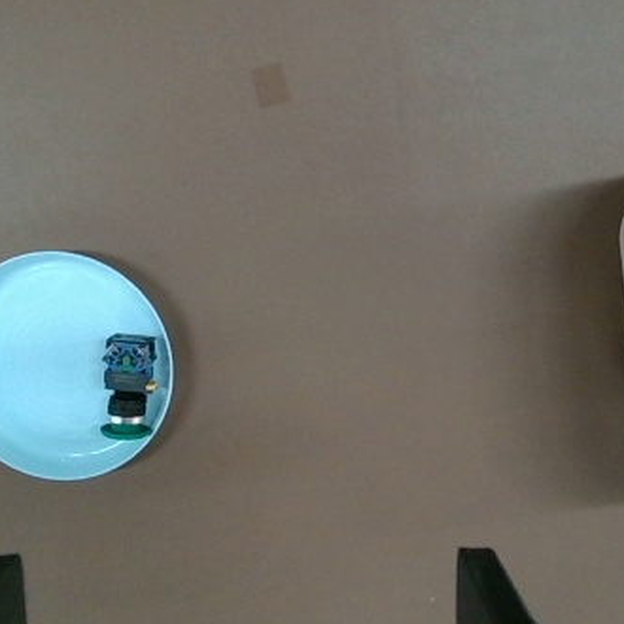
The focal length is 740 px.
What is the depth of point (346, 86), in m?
0.55
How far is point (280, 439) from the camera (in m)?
0.59
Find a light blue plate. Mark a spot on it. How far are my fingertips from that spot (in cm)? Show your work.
Where the fingertips would meet: at (245, 565), depth ≈ 16.4 cm
Light blue plate: at (31, 326), depth ≈ 58.9 cm
Ahead = object depth − fingertip depth = 58.9 − 16.4 = 42.5 cm
Right of the fingertips ≈ -19.9 cm
Down from the fingertips ≈ -3.2 cm
Distance = √(ahead² + right² + down²) = √(42.5² + (-19.9)² + (-3.2)²) = 47.0 cm
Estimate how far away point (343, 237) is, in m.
0.57
